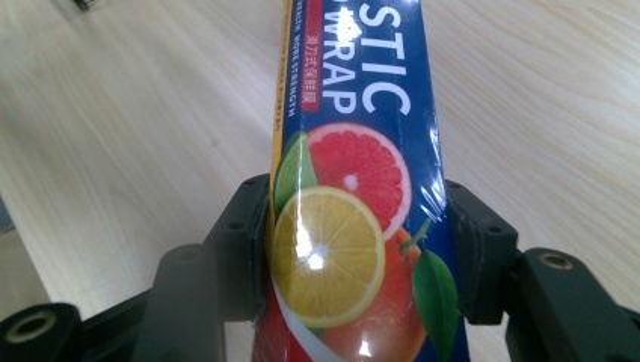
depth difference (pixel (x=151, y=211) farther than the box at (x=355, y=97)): 5.9 in
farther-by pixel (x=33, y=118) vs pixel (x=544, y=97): 1.7 in
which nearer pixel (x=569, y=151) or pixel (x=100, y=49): pixel (x=569, y=151)
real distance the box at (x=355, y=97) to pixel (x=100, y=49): 11.7 in
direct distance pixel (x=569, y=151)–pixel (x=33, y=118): 15.7 in
